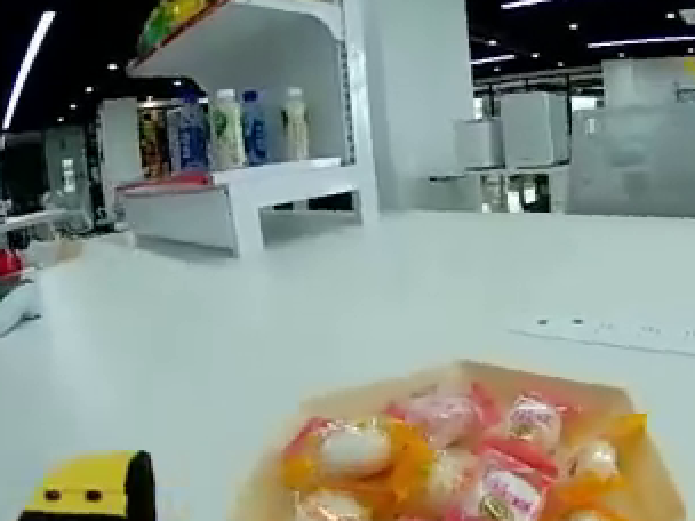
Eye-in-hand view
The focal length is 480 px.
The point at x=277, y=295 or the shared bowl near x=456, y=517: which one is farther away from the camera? point at x=277, y=295
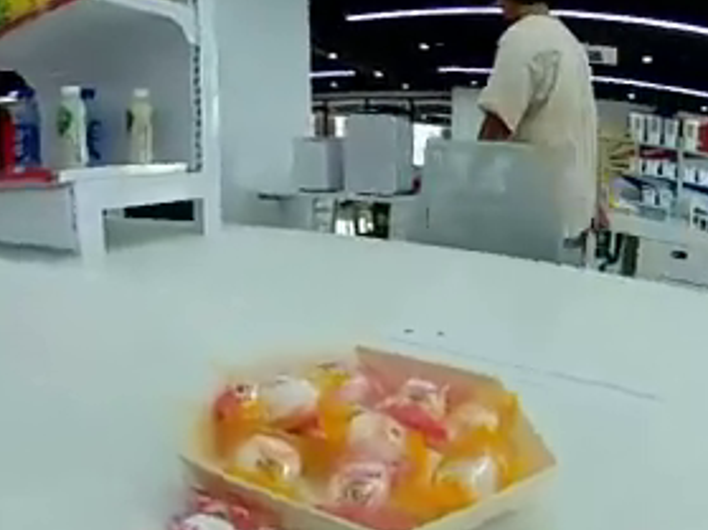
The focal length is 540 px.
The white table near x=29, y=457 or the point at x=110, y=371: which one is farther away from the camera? point at x=110, y=371
